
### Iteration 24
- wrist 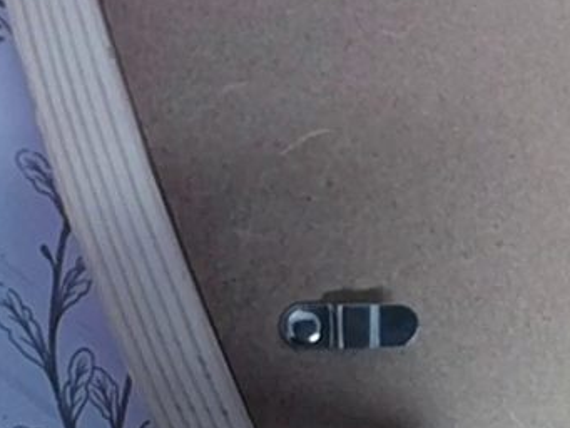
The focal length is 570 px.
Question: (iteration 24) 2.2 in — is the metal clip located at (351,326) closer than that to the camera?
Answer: No


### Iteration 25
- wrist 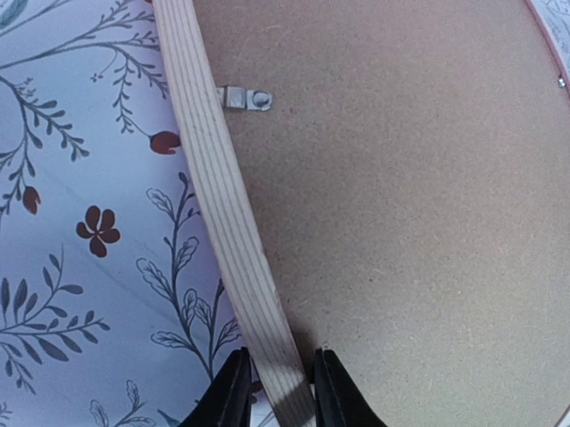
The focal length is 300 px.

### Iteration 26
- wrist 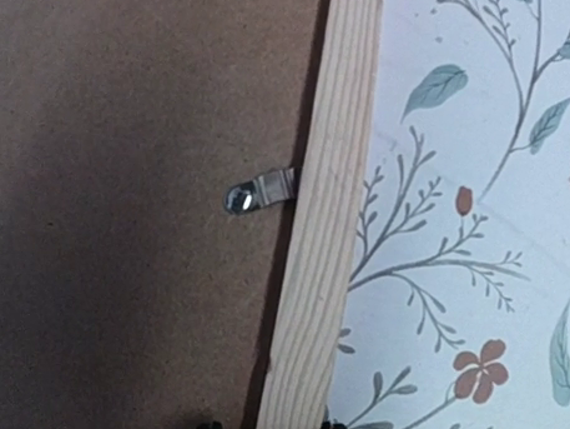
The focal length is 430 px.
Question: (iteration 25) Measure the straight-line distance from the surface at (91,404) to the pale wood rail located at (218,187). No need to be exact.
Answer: About 4 in.

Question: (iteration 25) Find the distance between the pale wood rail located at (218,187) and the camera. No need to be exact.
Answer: The camera is 4 in from the pale wood rail located at (218,187).

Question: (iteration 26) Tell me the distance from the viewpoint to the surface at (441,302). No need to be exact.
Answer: Roughly 4 in.

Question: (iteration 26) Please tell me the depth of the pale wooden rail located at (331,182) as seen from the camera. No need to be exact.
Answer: Looks like 4 in.

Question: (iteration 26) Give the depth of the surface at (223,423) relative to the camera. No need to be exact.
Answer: Estimated at 4 in.

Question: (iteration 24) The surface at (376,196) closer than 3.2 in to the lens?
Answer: No

